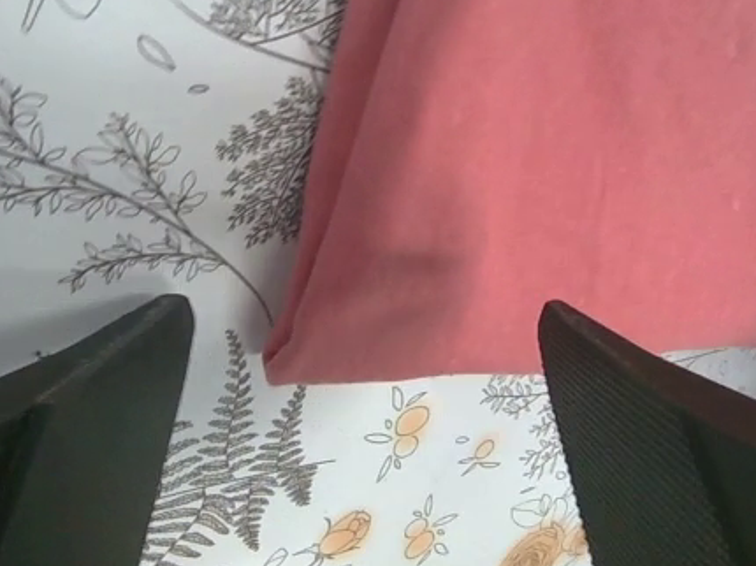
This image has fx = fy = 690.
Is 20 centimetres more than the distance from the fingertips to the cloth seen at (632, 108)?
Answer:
yes
